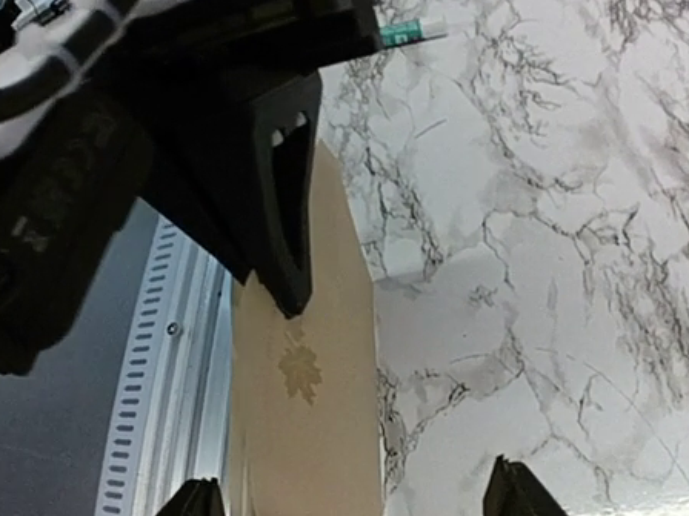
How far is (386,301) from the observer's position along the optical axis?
33.2cm

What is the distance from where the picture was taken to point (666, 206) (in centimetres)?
28.8

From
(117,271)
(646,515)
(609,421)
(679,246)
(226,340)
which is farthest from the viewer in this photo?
(117,271)

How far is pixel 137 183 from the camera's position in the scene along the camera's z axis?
0.291ft

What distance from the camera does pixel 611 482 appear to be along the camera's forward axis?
22.7cm

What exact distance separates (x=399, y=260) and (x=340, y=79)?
8.33 inches

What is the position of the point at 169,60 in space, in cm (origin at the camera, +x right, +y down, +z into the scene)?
(-4.3, -4.9, 12.0)

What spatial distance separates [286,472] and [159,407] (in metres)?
0.24

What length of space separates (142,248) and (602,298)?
374 mm

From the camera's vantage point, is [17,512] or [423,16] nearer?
[17,512]

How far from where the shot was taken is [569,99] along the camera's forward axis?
0.36 m

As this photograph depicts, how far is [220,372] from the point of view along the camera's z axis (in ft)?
1.16

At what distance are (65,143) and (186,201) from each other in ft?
0.22

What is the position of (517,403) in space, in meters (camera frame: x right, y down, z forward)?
(0.093, 0.078, 0.268)

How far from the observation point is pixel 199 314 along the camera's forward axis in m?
0.39

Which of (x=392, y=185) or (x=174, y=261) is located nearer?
(x=392, y=185)

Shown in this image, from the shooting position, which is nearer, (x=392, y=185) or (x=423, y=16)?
(x=392, y=185)

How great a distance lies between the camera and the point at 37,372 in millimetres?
430

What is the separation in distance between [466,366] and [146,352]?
24.2 cm

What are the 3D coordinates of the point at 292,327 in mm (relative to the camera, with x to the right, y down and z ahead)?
(-17, 23, 177)

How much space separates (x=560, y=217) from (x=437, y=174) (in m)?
0.10

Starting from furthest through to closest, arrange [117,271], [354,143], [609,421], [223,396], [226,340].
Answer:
[117,271] > [354,143] > [226,340] > [223,396] > [609,421]

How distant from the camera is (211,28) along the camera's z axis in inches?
4.43
